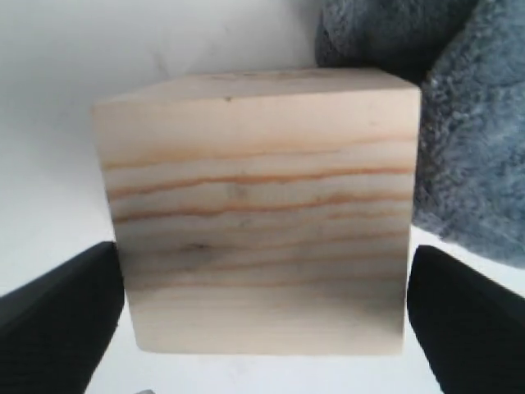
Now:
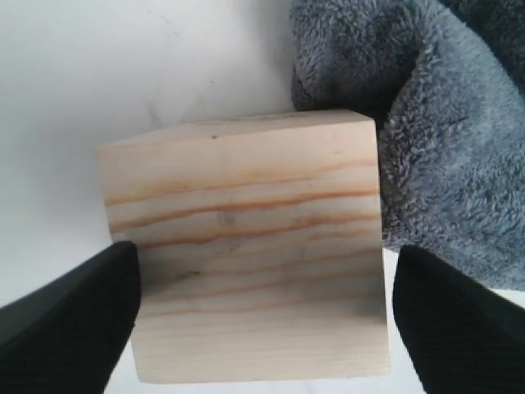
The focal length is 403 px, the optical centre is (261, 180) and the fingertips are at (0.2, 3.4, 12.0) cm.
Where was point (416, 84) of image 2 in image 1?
[469, 39]
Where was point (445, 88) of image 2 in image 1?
[505, 44]
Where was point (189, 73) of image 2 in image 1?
[200, 19]
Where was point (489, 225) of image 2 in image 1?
out of view
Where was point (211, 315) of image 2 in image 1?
[214, 290]
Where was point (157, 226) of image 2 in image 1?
[160, 195]
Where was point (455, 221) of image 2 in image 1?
[493, 197]
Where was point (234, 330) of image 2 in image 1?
[239, 305]
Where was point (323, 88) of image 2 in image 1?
[352, 42]
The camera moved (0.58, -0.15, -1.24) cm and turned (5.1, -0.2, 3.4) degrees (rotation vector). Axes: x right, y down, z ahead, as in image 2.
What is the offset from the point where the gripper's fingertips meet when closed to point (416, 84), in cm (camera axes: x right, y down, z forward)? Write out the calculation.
Match in image 1: (469, 39)
Lens distortion: small
Corrected for the turn = (469, 39) rotated by (-5.1, 0.2, -3.4) degrees = (458, 66)
Shift in x = 458 − 416 = 42 px
Pixels from centre = 458 − 261 = 197 px
Depth = (focal length × move right − pixels from centre × move ahead) ÷ shift = (403 × 0.58 − 197 × (-1.24)) ÷ 42 = (233.74 − (-244.28)) ÷ 42 = 478.02 ÷ 42 = 11.4 cm
Right of the camera = (x − centre x) × depth ÷ focal length = (416 − 261) × 11.4 ÷ 403 = 4.4 cm
Down from the camera = (y − centre y) × depth ÷ focal length = (84 − 180) × 11.4 ÷ 403 = -2.7 cm
From the fingertips = (right, down, depth) − fingertips = (4.4, -2.7, 11.4) − (0.2, 3.4, 12.0) = (4.2, -6.1, -0.6) cm
Would closing now pinch that exact spot? no
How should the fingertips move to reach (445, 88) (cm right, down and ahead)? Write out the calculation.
Match in image 1: (505, 44)
Lens distortion: small
Corrected for the turn = (505, 44) rotated by (-5.1, 0.2, -3.4) degrees = (493, 69)
Shift in x = 493 − 445 = 48 px
Pixels from centre = 493 − 261 = 232 px
Depth = (focal length × move right − pixels from centre × move ahead) ÷ shift = (403 × 0.58 − 232 × (-1.24)) ÷ 48 = (233.74 − (-287.68)) ÷ 48 = 521.42 ÷ 48 = 10.9 cm
Right of the camera = (x − centre x) × depth ÷ focal length = (445 − 261) × 10.9 ÷ 403 = 5.0 cm
Down from the camera = (y − centre y) × depth ÷ focal length = (88 − 180) × 10.9 ÷ 403 = -2.5 cm
From the fingertips = (right, down, depth) − fingertips = (5.0, -2.5, 10.9) − (0.2, 3.4, 12.0) = (4.8, -5.9, -1.1) cm
Would closing now pinch that exact spot? no
